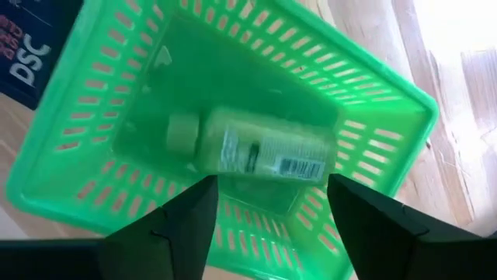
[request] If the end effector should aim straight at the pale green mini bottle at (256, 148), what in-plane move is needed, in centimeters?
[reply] left by 0.9, then up by 0.7
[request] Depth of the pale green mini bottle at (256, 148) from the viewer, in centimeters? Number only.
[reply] 12.9
